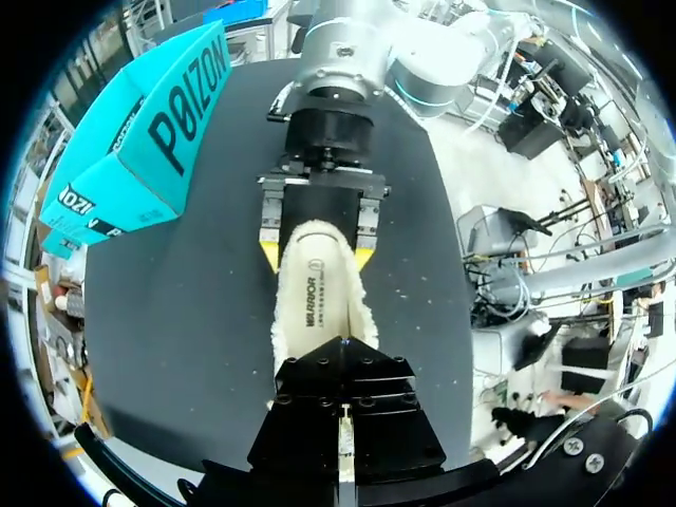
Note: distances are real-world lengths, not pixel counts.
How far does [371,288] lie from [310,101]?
0.210 metres

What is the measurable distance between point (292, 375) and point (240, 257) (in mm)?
207

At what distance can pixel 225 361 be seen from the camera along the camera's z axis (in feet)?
0.717

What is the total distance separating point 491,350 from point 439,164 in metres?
1.159

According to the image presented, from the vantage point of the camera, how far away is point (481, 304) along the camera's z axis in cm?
93.0

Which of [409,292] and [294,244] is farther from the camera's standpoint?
[409,292]

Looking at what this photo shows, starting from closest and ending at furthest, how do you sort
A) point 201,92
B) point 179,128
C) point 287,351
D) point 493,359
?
point 287,351 → point 179,128 → point 201,92 → point 493,359

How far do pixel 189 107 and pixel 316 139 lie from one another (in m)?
0.248

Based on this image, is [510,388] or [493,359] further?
[510,388]

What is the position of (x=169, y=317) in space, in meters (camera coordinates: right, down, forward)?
(-0.224, 0.074, 0.215)

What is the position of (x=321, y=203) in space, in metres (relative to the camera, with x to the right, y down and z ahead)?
(-0.029, -0.072, 0.281)

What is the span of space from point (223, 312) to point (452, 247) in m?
0.320

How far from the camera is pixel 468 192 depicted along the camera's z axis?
1.284 metres

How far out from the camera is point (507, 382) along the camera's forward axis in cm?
105.5

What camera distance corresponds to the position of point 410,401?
2.51 inches

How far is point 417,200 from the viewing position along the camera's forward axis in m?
0.308

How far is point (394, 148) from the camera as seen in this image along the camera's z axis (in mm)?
325

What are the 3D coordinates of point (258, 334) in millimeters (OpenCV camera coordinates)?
(-99, 86, 234)

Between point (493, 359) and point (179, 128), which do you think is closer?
point (179, 128)

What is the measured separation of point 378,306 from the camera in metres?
0.263

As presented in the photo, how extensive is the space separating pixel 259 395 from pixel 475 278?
1.053 metres

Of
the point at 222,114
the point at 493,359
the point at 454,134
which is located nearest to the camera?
the point at 222,114

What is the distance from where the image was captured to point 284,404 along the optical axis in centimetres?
6.4
